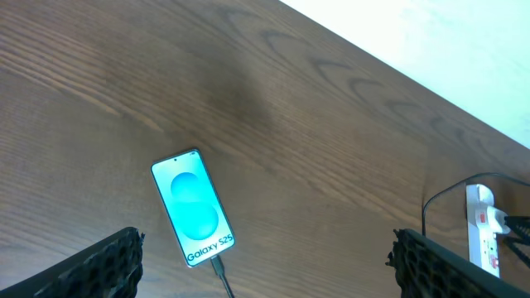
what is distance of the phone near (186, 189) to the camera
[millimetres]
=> 365 mm.
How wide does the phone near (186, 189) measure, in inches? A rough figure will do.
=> 3 in.
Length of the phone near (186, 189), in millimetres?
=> 144 mm.
